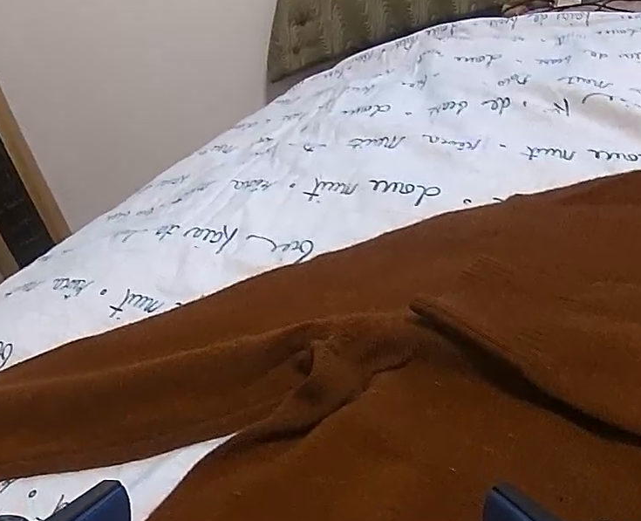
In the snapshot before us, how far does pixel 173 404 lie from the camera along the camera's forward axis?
11.30 inches

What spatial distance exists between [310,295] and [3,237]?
734mm

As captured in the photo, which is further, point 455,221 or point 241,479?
point 455,221

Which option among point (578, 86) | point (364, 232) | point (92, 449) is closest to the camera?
point (92, 449)

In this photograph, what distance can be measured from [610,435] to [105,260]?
1.132 feet

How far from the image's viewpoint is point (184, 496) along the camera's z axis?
0.234 metres

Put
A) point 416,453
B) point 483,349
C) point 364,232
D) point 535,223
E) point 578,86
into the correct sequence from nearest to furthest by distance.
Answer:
point 416,453, point 483,349, point 535,223, point 364,232, point 578,86

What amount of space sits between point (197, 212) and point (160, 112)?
709mm

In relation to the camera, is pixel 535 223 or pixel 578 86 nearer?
pixel 535 223

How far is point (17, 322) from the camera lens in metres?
0.398

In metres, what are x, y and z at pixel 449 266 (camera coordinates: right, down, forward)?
(0.065, 0.002, 0.323)

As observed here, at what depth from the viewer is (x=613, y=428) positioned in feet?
0.675

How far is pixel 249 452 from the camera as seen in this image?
0.814 feet

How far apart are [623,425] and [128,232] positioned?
0.368 m

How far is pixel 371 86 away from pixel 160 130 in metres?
0.600

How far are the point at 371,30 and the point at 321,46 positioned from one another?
3.49 inches

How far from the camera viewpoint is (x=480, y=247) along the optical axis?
330 mm

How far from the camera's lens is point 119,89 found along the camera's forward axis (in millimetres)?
1069

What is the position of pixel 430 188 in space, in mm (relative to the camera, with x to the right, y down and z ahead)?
(68, -45, 400)

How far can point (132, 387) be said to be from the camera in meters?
0.297

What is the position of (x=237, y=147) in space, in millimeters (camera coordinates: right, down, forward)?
(-81, -113, 638)

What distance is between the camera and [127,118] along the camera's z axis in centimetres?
109.2

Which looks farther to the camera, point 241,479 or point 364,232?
point 364,232
